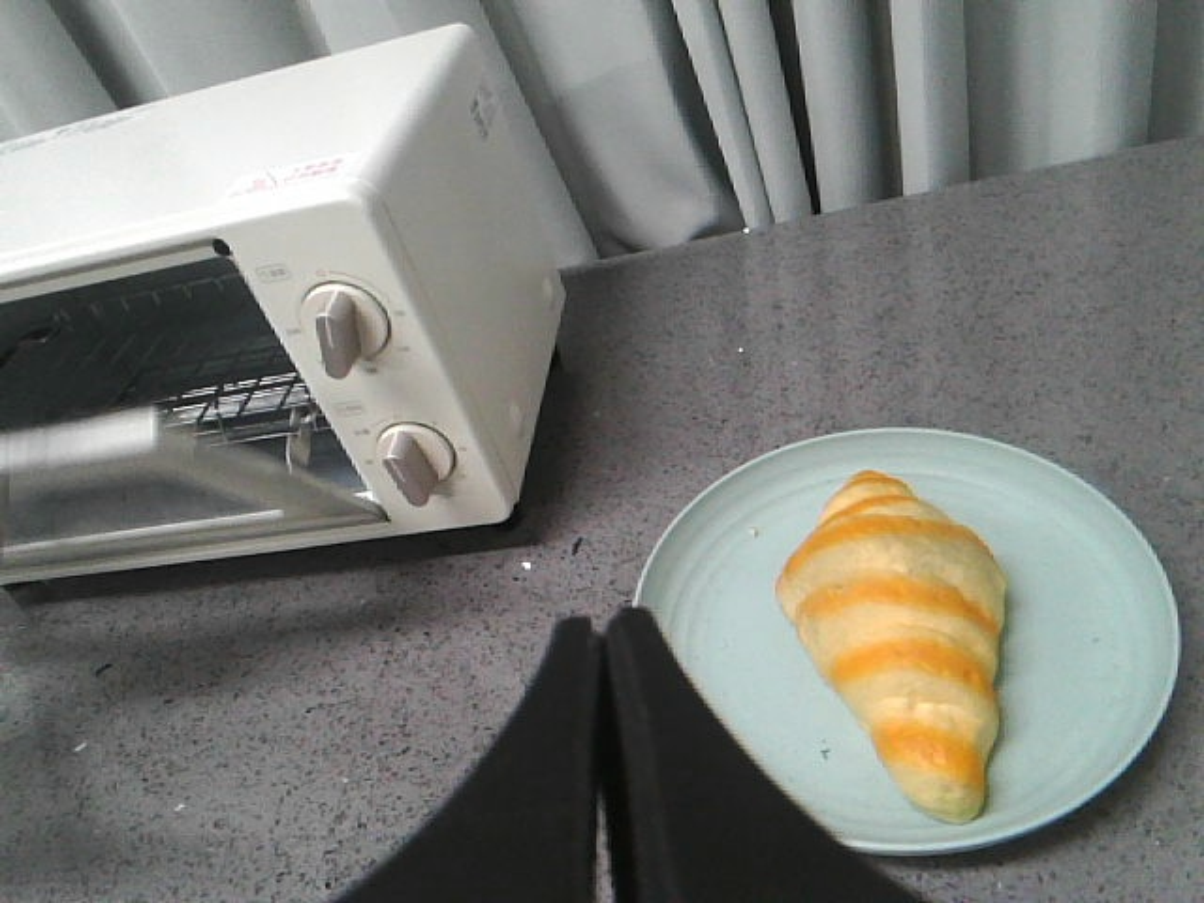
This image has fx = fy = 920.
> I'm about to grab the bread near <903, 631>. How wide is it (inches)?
About 3.2 inches.
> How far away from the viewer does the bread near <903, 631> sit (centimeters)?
About 33.0 centimeters.
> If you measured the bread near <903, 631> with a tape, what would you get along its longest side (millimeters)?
About 117 millimeters.
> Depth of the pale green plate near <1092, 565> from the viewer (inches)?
About 14.5 inches.
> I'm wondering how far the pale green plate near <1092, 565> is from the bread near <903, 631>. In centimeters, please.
About 9.7 centimeters.
